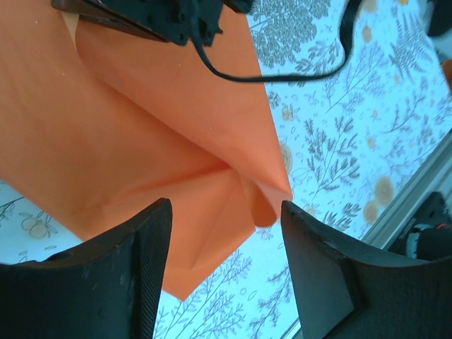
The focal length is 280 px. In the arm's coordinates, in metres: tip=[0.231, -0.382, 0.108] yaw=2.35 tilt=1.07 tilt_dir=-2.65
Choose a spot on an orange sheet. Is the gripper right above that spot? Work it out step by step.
Orange sheet: at (118, 123)
Spot straight below the gripper: (179, 205)
Error right in the image ≈ -0.049 m
Error up in the image ≈ 0.061 m
Image right, in the arm's axes = (cos(yaw), sin(yaw)) = (cos(2.35), sin(2.35)) = (-0.703, 0.711)
Image up, in the arm's axes = (-sin(yaw), cos(yaw)) = (-0.711, -0.703)
Move = error right × image right + error up × image up = -0.049 × (-0.703, 0.711) + 0.061 × (-0.711, -0.703) = (-0.009, -0.078) m
New position = tip + move = (0.231, -0.382) + (-0.009, -0.078) = (0.222, -0.460) m
Length of the move = √((-0.009)² + (-0.078)²) = 0.079 m
Lined up (within 0.02 m)? 0.079 ≥ 0.02, so no
